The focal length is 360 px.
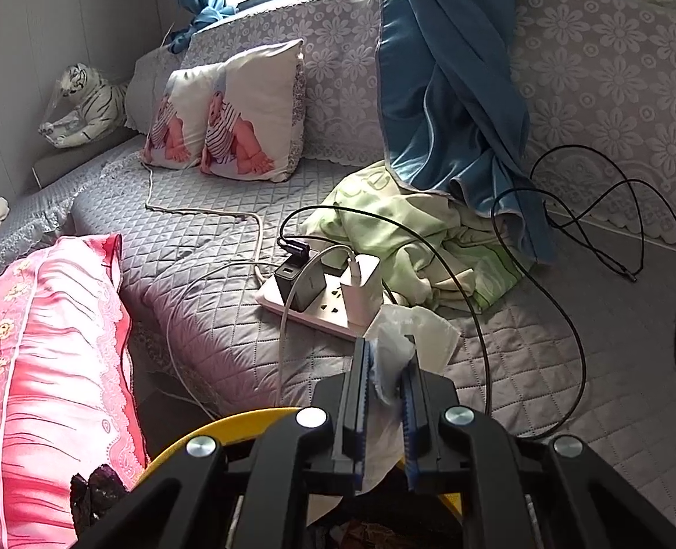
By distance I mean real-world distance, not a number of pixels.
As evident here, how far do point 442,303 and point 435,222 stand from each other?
0.370ft

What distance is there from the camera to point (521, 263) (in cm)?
46.9

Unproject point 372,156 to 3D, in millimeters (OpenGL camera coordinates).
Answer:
(82, 289, -842)

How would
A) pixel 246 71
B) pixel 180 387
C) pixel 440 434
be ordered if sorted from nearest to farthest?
pixel 440 434 < pixel 180 387 < pixel 246 71

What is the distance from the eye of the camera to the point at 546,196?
0.60m

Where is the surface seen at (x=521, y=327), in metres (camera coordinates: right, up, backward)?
(0.225, -0.068, -0.398)

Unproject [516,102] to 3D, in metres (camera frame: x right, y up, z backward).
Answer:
(0.283, 0.279, -0.478)

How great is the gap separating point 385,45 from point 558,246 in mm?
511

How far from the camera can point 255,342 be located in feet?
1.45

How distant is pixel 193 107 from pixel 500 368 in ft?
3.88

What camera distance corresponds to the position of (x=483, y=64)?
500 millimetres

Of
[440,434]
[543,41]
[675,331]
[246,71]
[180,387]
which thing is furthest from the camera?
[246,71]

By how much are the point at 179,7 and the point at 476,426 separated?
8.426 ft

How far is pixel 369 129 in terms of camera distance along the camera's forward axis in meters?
0.81

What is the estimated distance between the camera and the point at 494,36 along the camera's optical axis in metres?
0.49

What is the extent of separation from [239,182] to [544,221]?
0.74 metres

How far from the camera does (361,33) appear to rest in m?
0.76

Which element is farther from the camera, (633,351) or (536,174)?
(536,174)

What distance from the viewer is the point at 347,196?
1.727ft

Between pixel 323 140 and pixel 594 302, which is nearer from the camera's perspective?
pixel 594 302

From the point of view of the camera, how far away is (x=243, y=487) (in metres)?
0.07

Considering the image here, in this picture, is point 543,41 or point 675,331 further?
point 543,41

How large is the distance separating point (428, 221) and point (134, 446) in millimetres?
478
